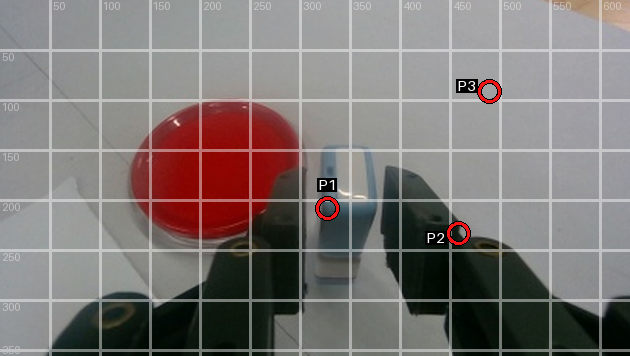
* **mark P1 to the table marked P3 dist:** 166 mm
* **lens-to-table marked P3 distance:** 198 mm
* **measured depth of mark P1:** 79 mm
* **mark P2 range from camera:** 72 mm
